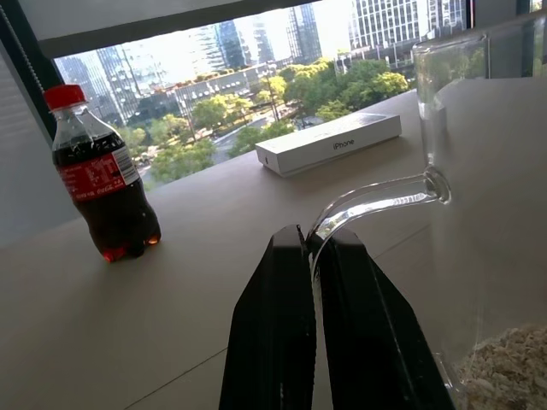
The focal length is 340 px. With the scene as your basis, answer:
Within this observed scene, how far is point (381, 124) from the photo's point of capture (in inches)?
17.65

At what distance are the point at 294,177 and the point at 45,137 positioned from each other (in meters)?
0.469

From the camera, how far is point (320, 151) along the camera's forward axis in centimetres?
42.9

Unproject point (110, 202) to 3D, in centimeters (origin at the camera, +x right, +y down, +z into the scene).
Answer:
(-13.9, -0.5, 28.2)

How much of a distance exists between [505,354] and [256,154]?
1.397 feet

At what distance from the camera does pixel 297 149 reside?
1.379 ft

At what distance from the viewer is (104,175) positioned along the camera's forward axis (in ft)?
0.898

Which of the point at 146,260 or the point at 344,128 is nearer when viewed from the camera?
the point at 146,260

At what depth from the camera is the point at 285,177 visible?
1.352ft

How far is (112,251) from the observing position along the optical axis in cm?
30.3

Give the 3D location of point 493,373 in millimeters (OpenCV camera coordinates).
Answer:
(79, 60, 122)

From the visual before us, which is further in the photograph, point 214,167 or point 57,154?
point 214,167

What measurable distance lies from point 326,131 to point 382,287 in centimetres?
41.2

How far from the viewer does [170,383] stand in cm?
16.0

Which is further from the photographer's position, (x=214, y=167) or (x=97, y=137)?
(x=214, y=167)

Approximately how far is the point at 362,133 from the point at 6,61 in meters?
0.579

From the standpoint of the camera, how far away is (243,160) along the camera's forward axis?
54.4 centimetres

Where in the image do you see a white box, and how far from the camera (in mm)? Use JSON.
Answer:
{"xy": [331, 143], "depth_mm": 431}
